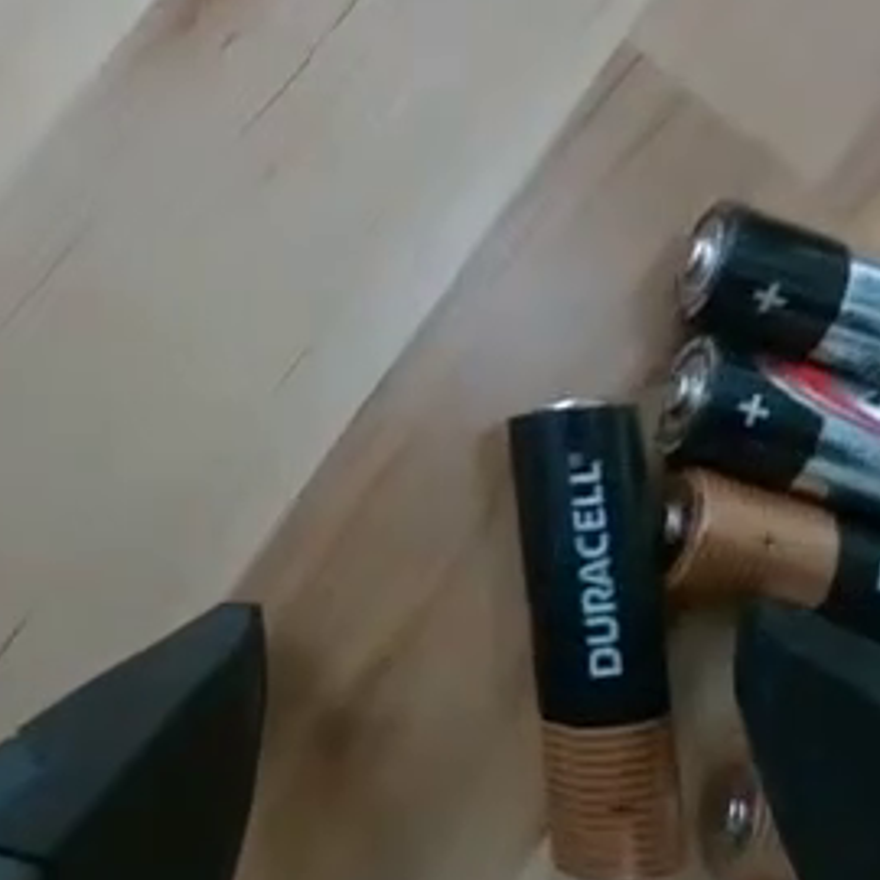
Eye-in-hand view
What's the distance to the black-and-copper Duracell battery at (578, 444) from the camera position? Roughly 0.106 metres.
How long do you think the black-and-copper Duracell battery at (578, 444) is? Roughly 0.048 metres.
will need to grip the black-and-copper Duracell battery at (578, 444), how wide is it Roughly 0.013 metres.
